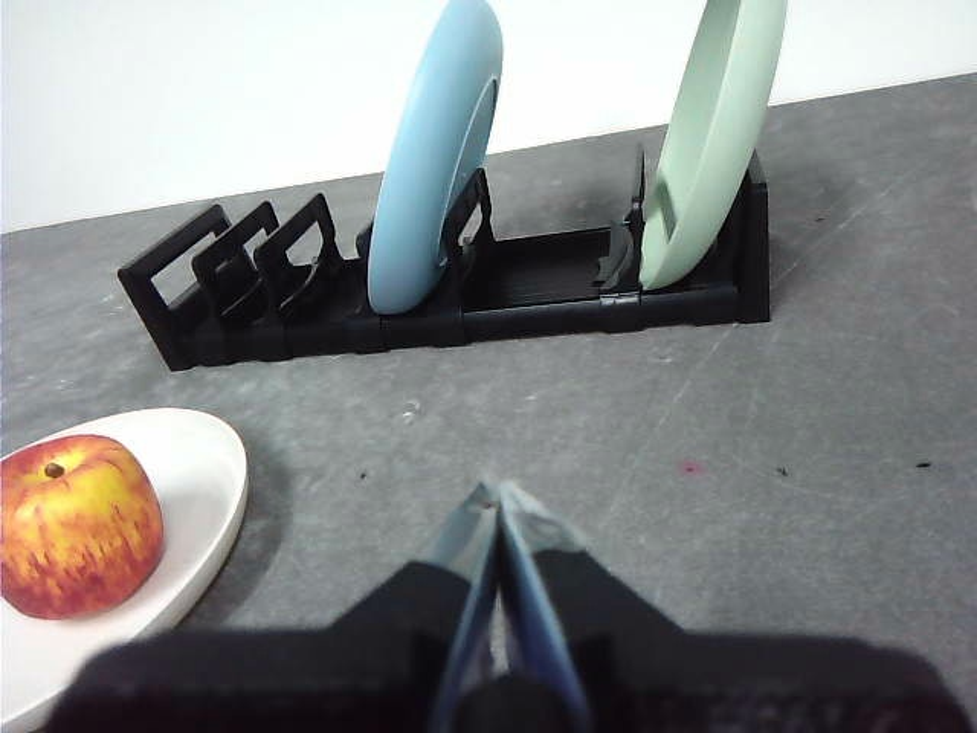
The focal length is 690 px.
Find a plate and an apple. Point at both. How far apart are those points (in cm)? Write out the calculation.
Plate: pixel (188, 451), depth ~ 37.1 cm
Apple: pixel (83, 518), depth ~ 27.3 cm
Difference across the image ~ 1.4 cm
Depth difference = 37.1 - 27.3 = 9.8 cm
Straight-line distance = sqrt(difference across the image**2 + depth difference**2) = sqrt(1.4**2 + 9.8**2) = 9.9 cm
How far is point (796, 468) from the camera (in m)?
0.288
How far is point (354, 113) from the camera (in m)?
0.752
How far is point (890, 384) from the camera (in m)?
0.317
